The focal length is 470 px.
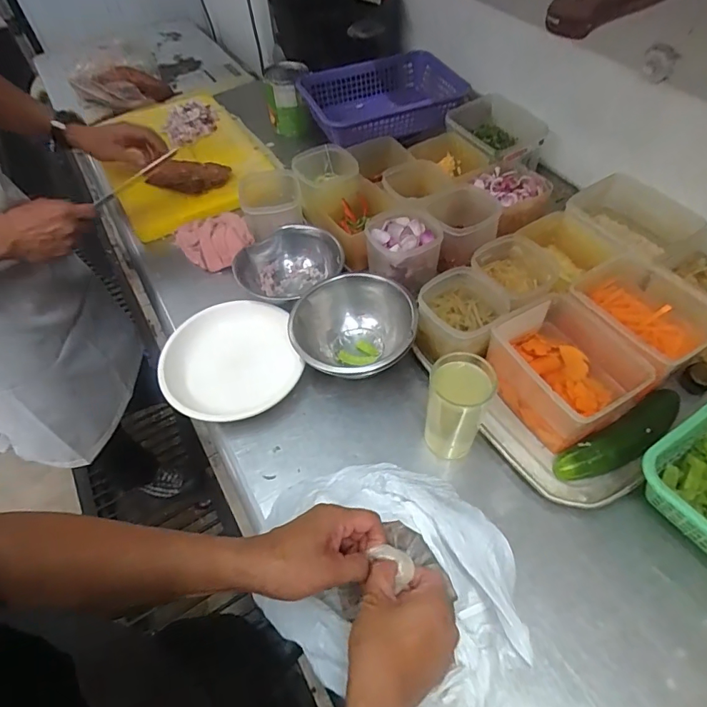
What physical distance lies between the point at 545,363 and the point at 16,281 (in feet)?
3.02

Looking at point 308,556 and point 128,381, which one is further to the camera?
point 128,381

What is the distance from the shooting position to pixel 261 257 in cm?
79.0

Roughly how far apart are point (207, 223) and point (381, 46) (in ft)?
2.05

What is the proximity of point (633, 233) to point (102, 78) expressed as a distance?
1351 millimetres

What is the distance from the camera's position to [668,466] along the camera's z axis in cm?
54.0

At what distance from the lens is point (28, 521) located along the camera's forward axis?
36.9 cm

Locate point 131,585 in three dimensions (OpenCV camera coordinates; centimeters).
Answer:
(-18.1, 18.9, 38.1)

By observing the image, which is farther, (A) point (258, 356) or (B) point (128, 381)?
(B) point (128, 381)

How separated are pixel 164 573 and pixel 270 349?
34.5 cm

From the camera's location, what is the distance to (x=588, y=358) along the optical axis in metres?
0.61

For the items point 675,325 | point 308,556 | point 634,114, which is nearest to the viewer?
point 308,556

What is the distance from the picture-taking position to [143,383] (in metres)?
1.56

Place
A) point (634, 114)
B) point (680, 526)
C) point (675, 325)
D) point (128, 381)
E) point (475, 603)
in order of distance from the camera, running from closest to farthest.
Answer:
1. point (475, 603)
2. point (680, 526)
3. point (675, 325)
4. point (634, 114)
5. point (128, 381)

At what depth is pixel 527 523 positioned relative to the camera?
1.802ft

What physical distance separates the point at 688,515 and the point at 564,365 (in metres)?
0.22

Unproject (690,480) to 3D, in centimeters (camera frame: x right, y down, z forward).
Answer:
(38.8, 14.6, 53.6)

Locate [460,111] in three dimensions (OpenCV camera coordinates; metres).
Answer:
(0.217, -0.489, 0.940)

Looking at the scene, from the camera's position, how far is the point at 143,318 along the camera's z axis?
2098 mm

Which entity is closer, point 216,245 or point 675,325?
point 675,325

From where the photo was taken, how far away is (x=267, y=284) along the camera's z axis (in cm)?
80.4

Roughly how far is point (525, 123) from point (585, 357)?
57.6cm

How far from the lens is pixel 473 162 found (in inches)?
36.35
